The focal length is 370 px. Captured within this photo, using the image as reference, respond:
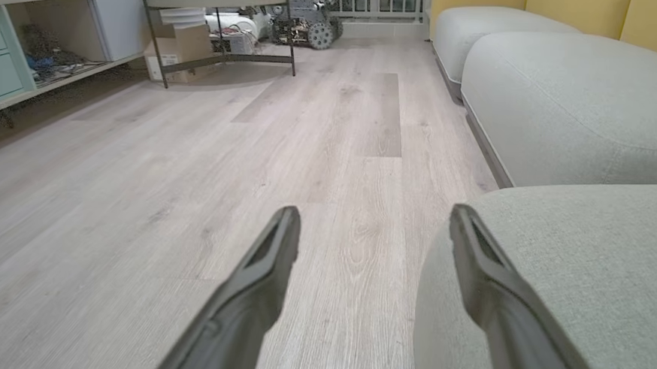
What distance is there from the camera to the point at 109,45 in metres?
2.028

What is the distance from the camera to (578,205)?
38.4cm

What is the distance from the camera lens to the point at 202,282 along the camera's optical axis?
84.6cm

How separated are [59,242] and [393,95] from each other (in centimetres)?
152.2

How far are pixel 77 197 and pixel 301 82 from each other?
1.365 m

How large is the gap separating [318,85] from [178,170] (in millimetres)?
1105

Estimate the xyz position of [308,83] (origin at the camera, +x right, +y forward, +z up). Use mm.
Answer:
(-116, 2254, 610)

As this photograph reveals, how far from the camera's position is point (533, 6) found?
92.46 inches

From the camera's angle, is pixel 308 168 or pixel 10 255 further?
pixel 308 168

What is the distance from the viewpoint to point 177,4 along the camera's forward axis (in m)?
1.972

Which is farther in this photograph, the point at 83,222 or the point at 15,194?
the point at 15,194

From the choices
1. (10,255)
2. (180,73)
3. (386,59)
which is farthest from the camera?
(386,59)

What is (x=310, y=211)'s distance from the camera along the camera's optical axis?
1.052 metres

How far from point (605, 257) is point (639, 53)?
1043mm

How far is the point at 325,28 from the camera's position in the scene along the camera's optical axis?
10.411 ft

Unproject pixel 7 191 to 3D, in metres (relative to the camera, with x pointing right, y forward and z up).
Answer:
(-0.996, 1.266, -0.018)

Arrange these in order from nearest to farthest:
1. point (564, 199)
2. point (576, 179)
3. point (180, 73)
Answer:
point (564, 199) → point (576, 179) → point (180, 73)

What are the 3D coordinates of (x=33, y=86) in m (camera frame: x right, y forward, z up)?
(-1.202, 1.627, 0.403)

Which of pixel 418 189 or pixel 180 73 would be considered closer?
pixel 418 189

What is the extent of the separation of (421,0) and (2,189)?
11.795 ft

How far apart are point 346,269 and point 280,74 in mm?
1857

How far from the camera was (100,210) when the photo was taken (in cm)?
112.7

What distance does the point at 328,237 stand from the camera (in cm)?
95.4
